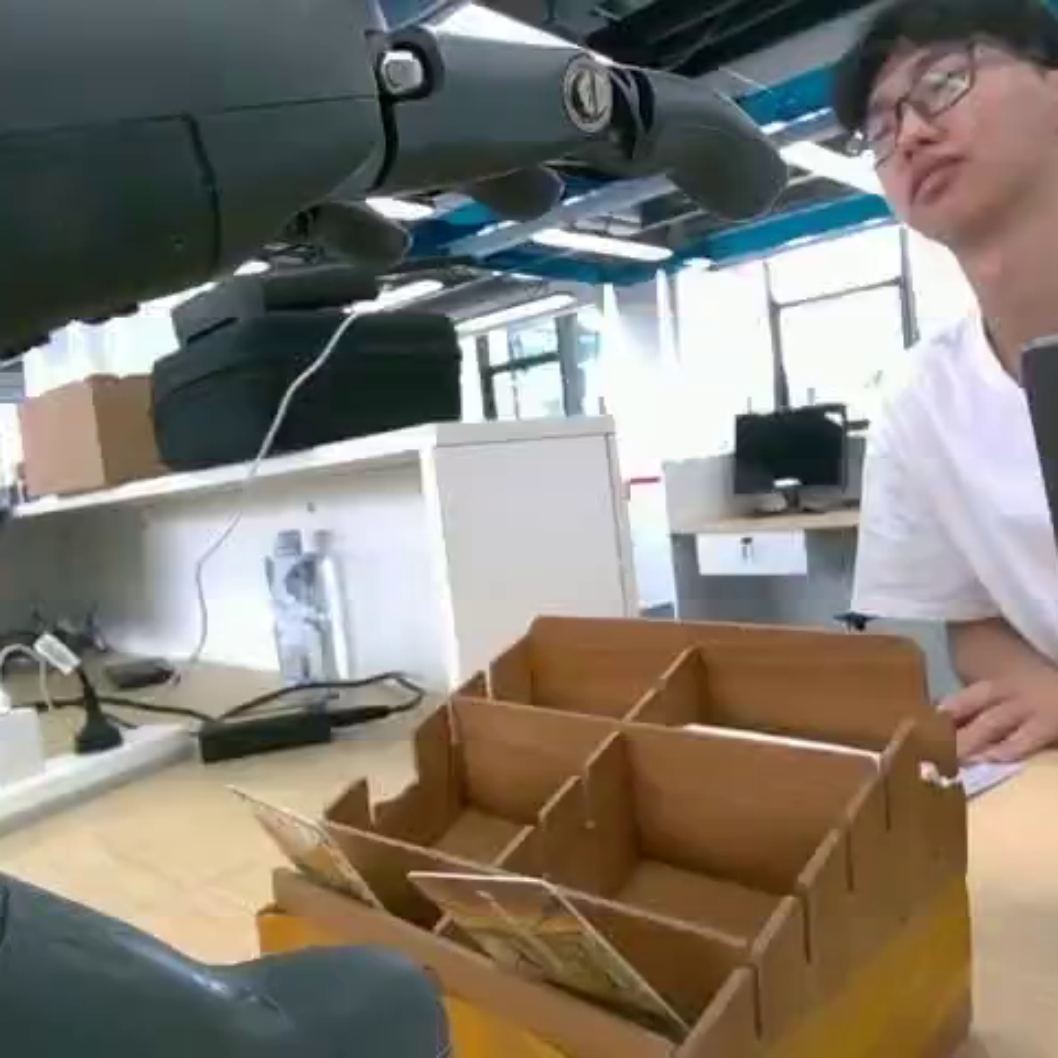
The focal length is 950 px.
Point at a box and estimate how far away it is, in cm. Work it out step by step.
Pixel: (87, 428)
Endpoints: (78, 382), (96, 487)
Apparent span = √((96 - 78)² + (487 - 382)²) = 107 px
True span ≈ 11.0 cm
Distance = focal length · true span / apparent span = 950 · 11.0 / 107 = 97.7 cm
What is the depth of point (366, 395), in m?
0.761
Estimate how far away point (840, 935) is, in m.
0.265
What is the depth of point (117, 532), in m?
1.391
